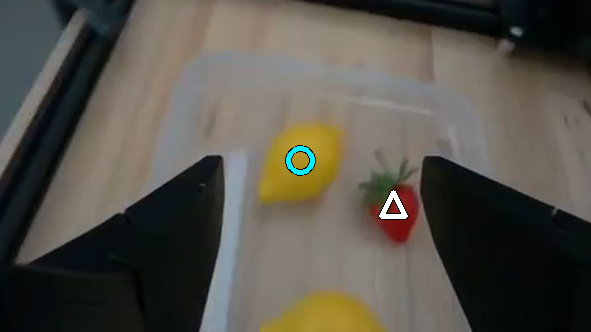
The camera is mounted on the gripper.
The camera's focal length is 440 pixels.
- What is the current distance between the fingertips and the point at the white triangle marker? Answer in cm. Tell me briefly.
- About 17.2 centimetres straight-line.
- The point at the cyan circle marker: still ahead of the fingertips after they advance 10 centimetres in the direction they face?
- yes
